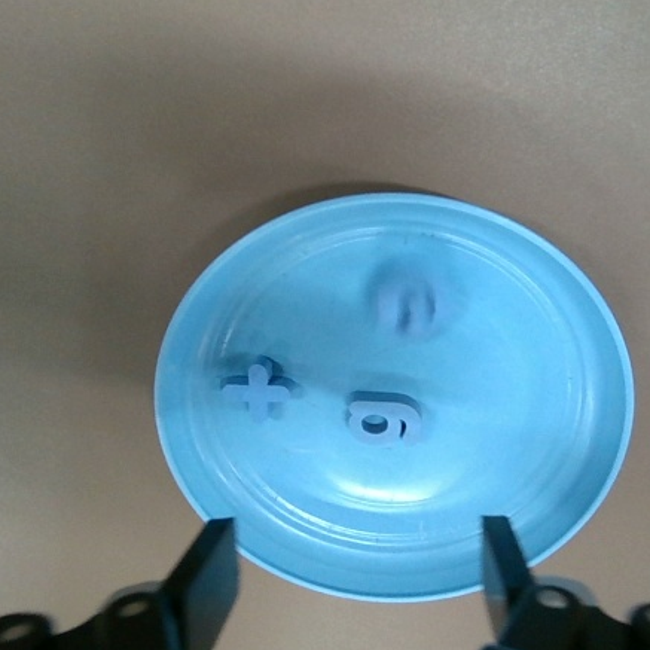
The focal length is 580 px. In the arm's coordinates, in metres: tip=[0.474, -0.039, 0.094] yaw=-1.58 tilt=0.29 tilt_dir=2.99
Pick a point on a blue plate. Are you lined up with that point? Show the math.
Blue plate: at (390, 368)
Spot straight below the gripper: (378, 379)
Gap right in the image ≈ 0.005 m
Gap up in the image ≈ 0.005 m
Image right, in the arm's axes = (cos(yaw), sin(yaw)) = (cos(-1.58), sin(-1.58)) = (-0.009, -1.000)
Image up, in the arm's axes = (-sin(yaw), cos(yaw)) = (1.000, -0.009)
Move = gap right × image right + gap up × image up = 0.005 × (-0.009, -1.000) + 0.005 × (1.000, -0.009) = (0.005, -0.005) m
Goal = tip + move = (0.474, -0.039) + (0.005, -0.005) = (0.479, -0.044) m
Length of the move = √(0.005² + (-0.005)²) = 0.007 m
Lined up (within 0.02 m)? 0.007 < 0.02, so yes
